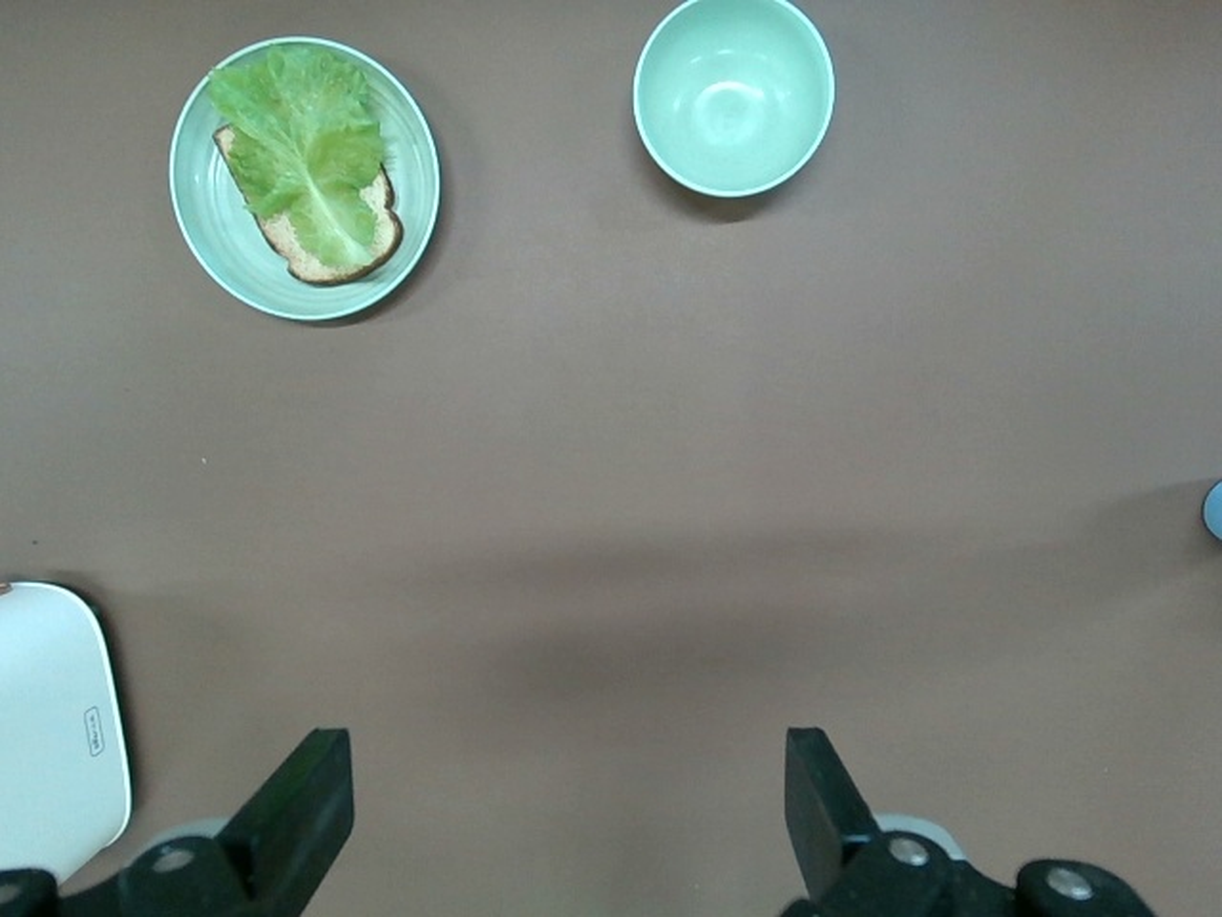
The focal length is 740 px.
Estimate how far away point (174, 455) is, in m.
0.59
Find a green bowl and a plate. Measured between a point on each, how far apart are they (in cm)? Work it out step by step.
Green bowl: pixel (734, 92), depth ≈ 54.0 cm
Plate: pixel (411, 230), depth ≈ 55.7 cm
Difference across the image ≈ 25.9 cm
Depth difference = 55.7 − 54.0 = 1.7 cm
Total distance = √(difference across the image² + depth difference²) = √(25.9² + 1.7²) = 26.0 cm
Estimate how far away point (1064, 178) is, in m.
0.55
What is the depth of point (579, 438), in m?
0.58
